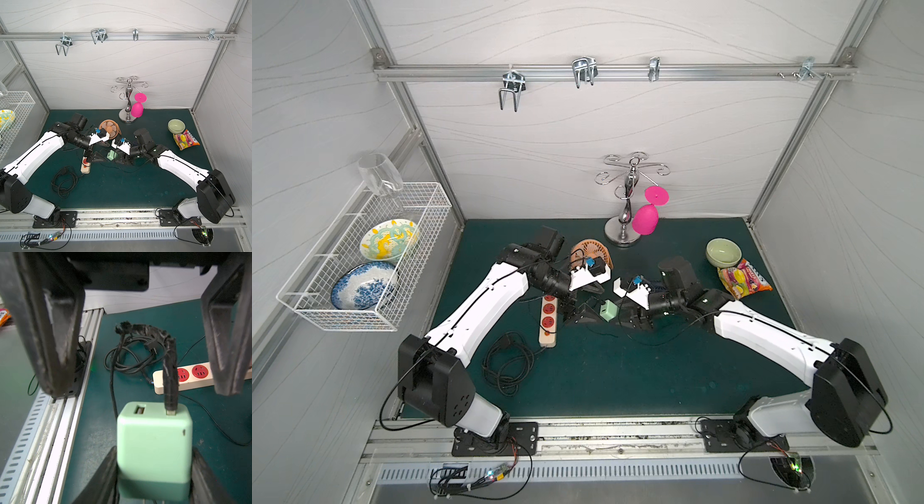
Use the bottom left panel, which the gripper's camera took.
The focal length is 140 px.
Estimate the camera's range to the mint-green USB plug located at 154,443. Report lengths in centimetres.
roughly 7.4 cm
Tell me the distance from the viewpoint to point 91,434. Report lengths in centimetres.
roughly 32.7 cm
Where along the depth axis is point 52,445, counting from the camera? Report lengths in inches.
roughly 13.4 in
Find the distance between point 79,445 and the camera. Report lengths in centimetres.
roughly 32.0 cm
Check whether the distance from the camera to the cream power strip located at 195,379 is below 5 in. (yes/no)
no
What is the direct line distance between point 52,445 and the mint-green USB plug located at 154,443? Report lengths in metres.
roughly 0.331 m
